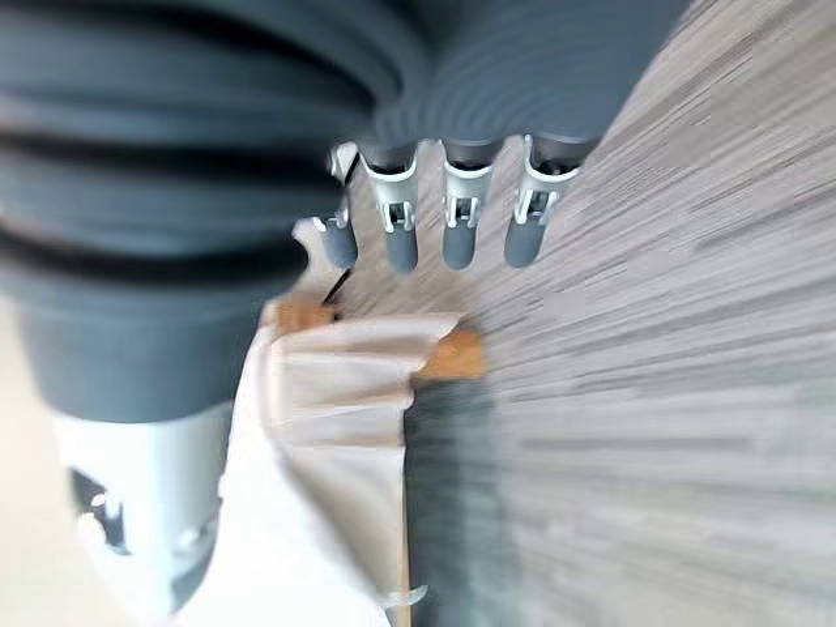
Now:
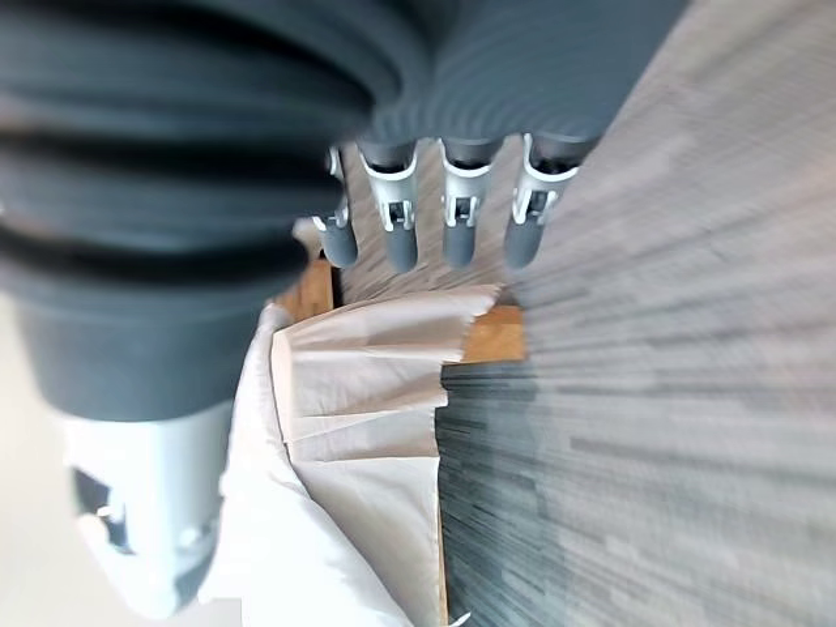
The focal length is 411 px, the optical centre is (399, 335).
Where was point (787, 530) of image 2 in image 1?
[671, 488]
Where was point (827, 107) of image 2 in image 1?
[667, 165]
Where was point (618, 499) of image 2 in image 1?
[555, 487]
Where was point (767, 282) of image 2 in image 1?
[640, 292]
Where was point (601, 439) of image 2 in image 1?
[541, 436]
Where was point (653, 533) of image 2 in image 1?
[582, 513]
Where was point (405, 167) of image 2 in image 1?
on the gripper
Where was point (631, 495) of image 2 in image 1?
[564, 482]
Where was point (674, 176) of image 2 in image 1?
[579, 221]
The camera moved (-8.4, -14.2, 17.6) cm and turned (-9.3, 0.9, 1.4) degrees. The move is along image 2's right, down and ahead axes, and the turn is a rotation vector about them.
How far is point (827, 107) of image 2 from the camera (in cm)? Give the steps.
Match in image 1: (667, 165)
Lens distortion: too large to triangulate
Depth by eye ≈ 50.8 cm
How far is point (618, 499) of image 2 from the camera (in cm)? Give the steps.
Match in image 1: (555, 487)
Lens distortion: small
With the camera's turn undone = (555, 487) rotated by (9.3, -0.9, -1.4) degrees = (544, 411)
Parallax in y = 411 - 499 = -88 px
Pixels from centre = 411 - 335 = 76 px
Depth = (focal length · move down - pixels from centre · move ahead) / parallax = (411 · (-14.2) - 76 · 17.6) / (-88) = (-5836.2 - 1337.6) / (-88) = -7173.8 / (-88) = 81.5 cm
